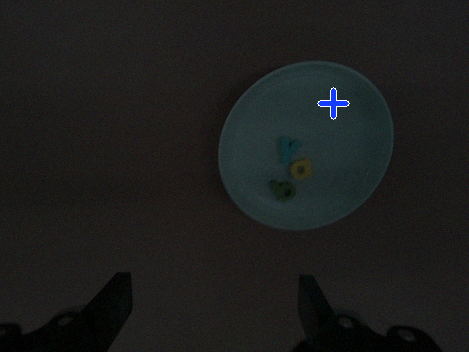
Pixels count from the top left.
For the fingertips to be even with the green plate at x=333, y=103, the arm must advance 16.4 centimetres.
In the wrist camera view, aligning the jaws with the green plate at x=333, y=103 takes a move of 12.0 centimetres right and 12.4 centimetres up.
